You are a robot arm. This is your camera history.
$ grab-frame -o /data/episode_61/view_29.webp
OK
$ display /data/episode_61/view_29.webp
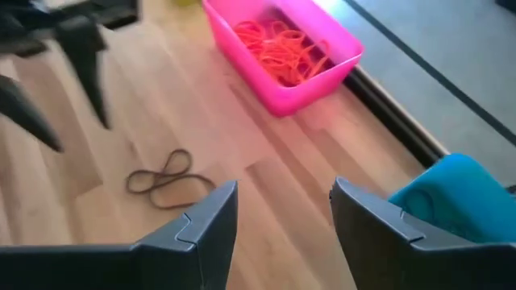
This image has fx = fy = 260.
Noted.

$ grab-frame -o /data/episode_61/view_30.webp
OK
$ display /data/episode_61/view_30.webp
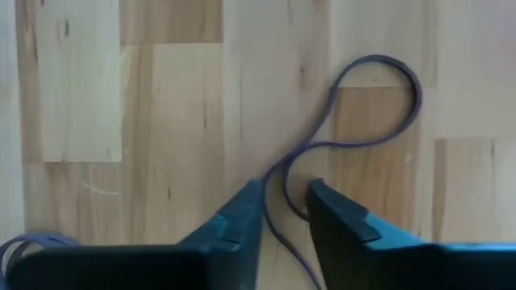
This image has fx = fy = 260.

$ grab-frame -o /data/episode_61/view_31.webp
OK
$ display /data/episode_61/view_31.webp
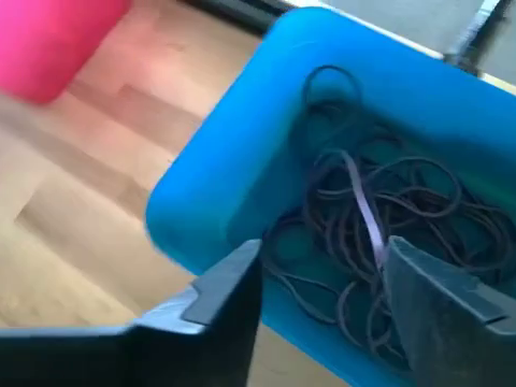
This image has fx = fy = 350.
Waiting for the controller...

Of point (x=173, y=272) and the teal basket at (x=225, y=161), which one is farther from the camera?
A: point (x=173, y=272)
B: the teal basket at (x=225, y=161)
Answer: A
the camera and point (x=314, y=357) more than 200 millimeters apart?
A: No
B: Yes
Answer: A
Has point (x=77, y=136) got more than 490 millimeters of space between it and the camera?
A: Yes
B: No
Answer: B
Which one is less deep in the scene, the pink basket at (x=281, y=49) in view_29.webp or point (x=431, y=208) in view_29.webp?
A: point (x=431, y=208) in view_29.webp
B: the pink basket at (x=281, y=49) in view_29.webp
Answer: A
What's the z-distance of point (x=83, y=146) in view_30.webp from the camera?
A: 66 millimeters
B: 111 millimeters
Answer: B
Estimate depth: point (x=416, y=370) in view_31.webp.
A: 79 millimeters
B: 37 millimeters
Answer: A
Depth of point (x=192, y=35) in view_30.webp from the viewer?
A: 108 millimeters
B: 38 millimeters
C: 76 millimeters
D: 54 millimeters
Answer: A
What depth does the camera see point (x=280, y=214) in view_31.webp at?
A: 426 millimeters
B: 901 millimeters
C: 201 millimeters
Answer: C
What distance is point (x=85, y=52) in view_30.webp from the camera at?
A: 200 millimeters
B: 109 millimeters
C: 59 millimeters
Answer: B
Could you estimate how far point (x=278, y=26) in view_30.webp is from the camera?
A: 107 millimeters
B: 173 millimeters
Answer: A
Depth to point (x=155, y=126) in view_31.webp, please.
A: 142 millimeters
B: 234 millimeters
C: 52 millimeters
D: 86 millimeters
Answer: B
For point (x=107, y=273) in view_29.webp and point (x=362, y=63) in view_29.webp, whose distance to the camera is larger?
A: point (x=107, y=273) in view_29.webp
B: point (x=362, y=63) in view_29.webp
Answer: B
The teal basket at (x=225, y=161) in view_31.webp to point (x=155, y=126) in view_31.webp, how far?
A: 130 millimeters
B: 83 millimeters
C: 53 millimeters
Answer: B
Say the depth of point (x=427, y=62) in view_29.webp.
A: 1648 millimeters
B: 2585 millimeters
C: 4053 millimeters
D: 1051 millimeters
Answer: A
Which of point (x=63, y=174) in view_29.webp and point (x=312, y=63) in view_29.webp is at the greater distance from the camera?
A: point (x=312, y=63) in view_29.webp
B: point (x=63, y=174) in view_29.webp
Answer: A
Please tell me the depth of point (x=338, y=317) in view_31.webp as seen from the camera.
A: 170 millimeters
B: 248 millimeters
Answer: A
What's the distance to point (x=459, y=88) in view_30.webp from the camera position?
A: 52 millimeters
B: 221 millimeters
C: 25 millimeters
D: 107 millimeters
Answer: D
